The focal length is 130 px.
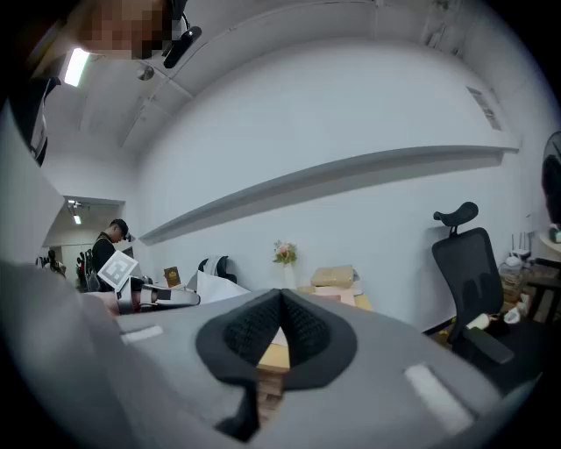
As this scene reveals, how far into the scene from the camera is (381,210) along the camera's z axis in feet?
2.47

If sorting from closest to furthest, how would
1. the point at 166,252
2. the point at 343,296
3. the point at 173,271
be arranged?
the point at 343,296, the point at 173,271, the point at 166,252

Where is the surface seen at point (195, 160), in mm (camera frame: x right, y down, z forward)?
(-810, -595, 1060)

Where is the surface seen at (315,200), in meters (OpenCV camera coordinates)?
(0.235, -0.160, 0.890)

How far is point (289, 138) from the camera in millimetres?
782

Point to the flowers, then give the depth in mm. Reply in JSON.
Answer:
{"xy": [285, 253], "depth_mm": 808}

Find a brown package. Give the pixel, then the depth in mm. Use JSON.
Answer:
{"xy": [330, 277], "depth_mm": 657}

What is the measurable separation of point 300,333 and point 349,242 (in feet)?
2.82

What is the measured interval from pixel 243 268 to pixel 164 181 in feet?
4.69

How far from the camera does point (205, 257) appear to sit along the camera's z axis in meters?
1.19

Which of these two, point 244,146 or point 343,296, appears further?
point 244,146

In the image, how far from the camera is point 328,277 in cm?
66.9

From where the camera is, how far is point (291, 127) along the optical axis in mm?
778

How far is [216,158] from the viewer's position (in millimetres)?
974

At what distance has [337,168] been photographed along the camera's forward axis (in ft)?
2.65

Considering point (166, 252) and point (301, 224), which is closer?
point (301, 224)

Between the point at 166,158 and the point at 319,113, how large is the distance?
1.84 meters

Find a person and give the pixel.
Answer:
[106, 254]

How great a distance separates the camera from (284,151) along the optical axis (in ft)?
2.59

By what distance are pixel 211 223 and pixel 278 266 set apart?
74.4 centimetres
